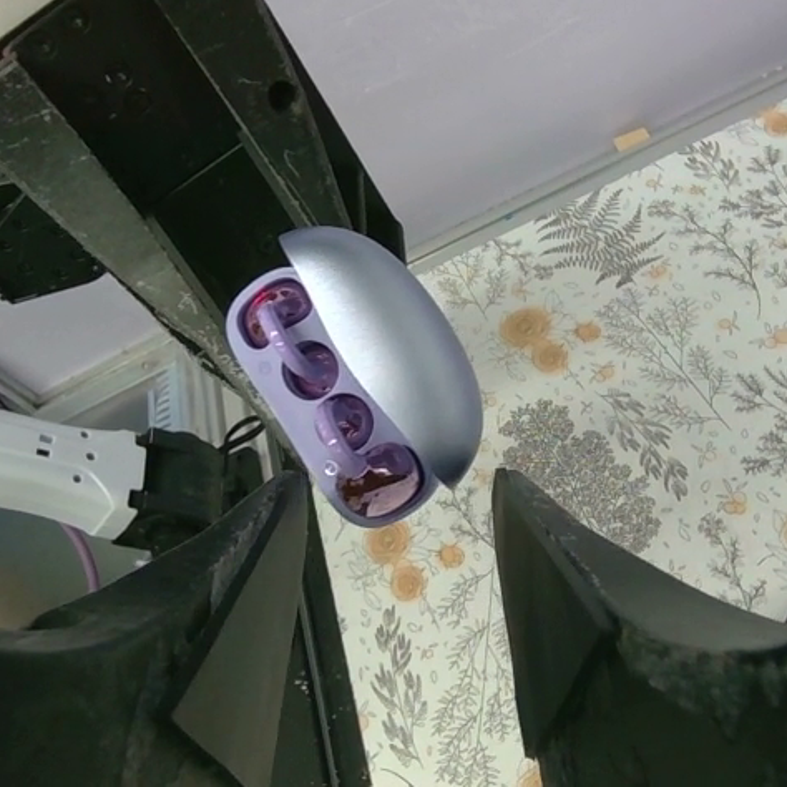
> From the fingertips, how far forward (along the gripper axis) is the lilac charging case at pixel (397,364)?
0.4 in
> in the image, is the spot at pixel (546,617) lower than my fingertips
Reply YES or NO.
YES
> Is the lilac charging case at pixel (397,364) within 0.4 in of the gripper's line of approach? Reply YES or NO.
NO
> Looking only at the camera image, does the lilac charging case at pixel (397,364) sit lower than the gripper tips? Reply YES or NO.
NO
